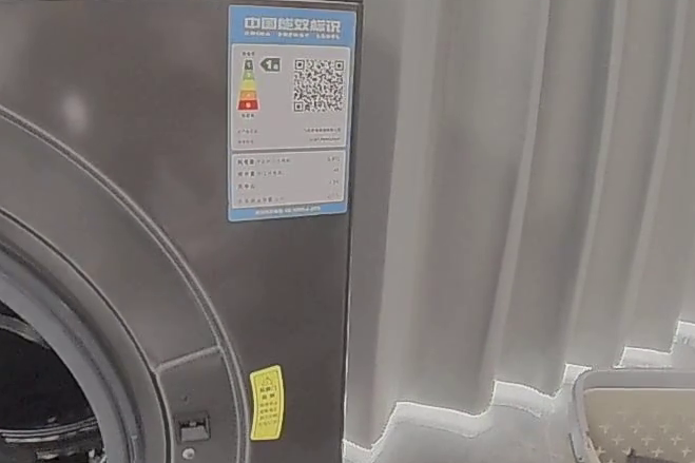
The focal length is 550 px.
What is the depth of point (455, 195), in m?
0.914
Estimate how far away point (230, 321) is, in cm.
30.2
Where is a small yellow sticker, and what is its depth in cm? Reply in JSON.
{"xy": [266, 383], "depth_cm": 32.1}
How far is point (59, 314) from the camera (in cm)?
27.4
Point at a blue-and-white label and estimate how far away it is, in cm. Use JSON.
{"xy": [287, 57], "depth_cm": 27.1}
